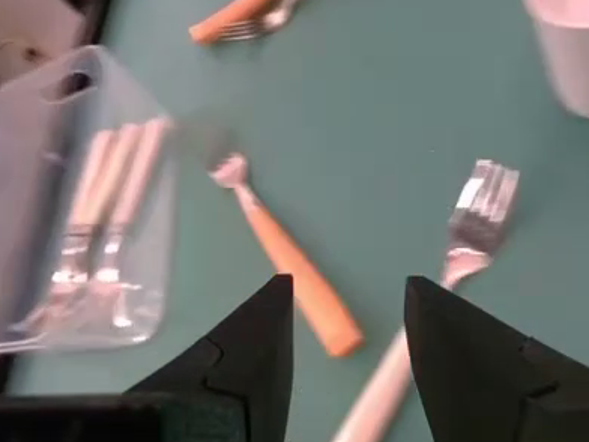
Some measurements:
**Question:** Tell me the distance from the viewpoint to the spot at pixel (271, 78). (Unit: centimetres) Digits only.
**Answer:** 34.5

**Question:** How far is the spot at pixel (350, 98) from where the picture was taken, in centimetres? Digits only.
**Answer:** 30.5

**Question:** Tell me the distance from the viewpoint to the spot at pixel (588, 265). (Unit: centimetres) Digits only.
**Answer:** 21.2

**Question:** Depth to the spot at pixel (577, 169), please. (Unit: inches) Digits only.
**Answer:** 8.9

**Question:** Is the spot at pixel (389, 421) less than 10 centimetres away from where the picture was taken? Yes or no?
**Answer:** no

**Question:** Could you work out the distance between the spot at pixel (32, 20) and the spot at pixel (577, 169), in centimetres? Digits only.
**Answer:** 282.4

